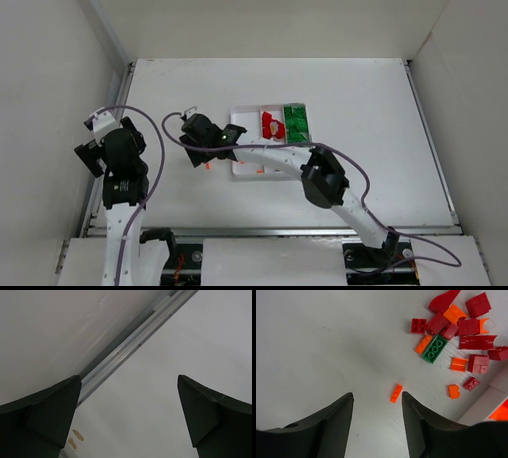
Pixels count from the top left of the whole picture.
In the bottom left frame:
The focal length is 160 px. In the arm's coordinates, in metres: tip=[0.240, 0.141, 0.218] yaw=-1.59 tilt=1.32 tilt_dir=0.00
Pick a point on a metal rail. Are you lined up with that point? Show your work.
Metal rail: at (137, 337)
Where the gripper would land, going straight down: (139, 409)
Gap right in the image ≈ -0.004 m
Gap up in the image ≈ 0.183 m
Image right, in the arm's axes = (cos(yaw), sin(yaw)) = (cos(-1.59), sin(-1.59)) = (-0.019, -1.000)
Image up, in the arm's axes = (-sin(yaw), cos(yaw)) = (1.000, -0.019)
Move = gap right * image right + gap up * image up = -0.004 * (-0.019, -1.000) + 0.183 * (1.000, -0.019) = (0.183, 0.001) m
Target = tip + move = (0.240, 0.141) + (0.183, 0.001) = (0.423, 0.142) m
Length of the move = sqrt(0.183^2 + 0.001^2) = 0.183 m
Lined up (within 0.02 m)? 0.183 >= 0.02, so no
